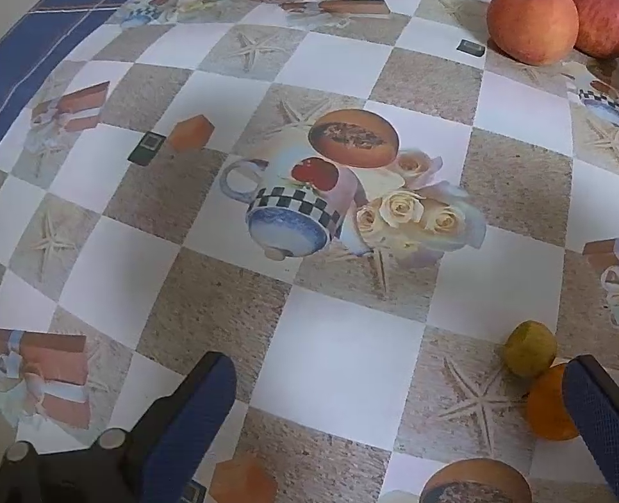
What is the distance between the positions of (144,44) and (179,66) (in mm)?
65

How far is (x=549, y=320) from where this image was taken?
6.59 inches

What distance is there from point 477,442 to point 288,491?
0.287 ft

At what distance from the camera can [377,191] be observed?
0.21 metres

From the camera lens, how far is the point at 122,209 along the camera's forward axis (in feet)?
0.73

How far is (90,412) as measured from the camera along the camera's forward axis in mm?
173

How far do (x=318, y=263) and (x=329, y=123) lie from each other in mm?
89

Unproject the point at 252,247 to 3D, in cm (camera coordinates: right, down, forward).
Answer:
(-2.9, -0.2, 20.3)

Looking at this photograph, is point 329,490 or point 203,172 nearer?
point 329,490

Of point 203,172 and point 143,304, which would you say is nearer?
point 143,304

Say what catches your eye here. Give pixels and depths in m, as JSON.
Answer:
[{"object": "patterned checkered cloth", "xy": [325, 334], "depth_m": 0.180}, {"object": "small green fruit", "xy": [530, 348], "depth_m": 0.146}]

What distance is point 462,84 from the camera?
22.9 centimetres

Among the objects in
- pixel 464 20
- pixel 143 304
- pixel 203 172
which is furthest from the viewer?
pixel 464 20

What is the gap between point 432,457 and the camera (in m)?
0.15

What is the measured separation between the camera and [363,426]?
0.525ft

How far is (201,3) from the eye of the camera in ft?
1.04

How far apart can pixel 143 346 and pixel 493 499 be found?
0.596 feet

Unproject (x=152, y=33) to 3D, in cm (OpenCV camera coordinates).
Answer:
(-15.4, -19.1, 29.9)
